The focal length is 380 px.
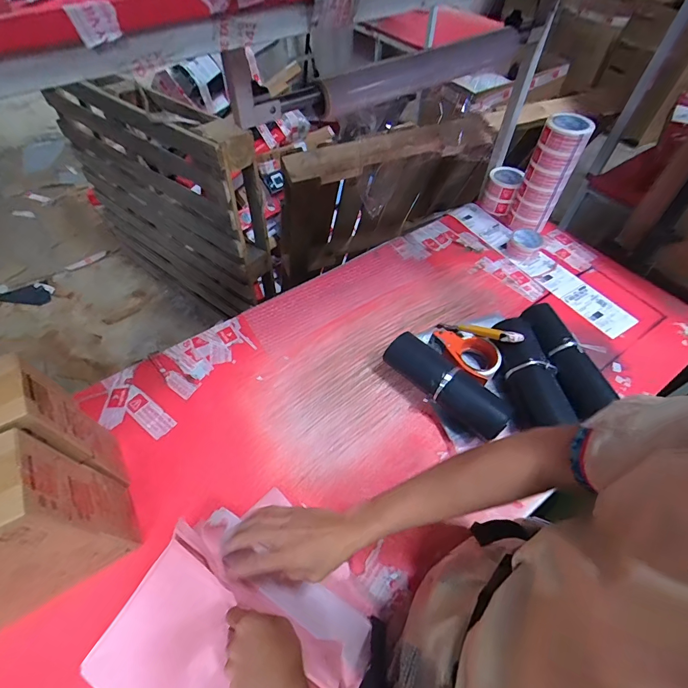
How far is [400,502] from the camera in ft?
1.484

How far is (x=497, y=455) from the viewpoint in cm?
40.4

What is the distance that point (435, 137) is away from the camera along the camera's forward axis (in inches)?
42.39

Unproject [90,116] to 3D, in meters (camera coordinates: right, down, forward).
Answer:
(-1.007, -0.903, 1.492)

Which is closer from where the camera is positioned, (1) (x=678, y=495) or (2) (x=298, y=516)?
(1) (x=678, y=495)

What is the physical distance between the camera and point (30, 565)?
445mm

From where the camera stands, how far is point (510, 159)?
135.9cm

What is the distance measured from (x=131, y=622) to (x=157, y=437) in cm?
29.8

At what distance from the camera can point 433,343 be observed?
804 mm

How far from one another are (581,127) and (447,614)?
1.056 m

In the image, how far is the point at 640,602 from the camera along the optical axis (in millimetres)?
205

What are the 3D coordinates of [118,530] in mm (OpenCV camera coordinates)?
(-334, 276, 556)

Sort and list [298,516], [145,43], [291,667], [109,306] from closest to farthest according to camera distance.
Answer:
[145,43], [291,667], [298,516], [109,306]

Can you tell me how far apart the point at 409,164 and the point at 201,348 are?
28.92 inches

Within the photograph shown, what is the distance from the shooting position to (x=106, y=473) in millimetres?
591

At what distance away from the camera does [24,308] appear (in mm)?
2009

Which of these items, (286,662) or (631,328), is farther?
(631,328)

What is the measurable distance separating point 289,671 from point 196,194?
54.61 inches

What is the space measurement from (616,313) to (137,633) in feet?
3.775

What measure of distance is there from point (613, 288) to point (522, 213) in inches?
12.43

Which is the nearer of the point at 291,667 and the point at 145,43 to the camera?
the point at 145,43

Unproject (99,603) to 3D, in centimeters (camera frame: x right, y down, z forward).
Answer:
(-42.3, 44.8, 64.9)

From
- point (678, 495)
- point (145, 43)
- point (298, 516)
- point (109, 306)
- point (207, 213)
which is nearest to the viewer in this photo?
point (678, 495)
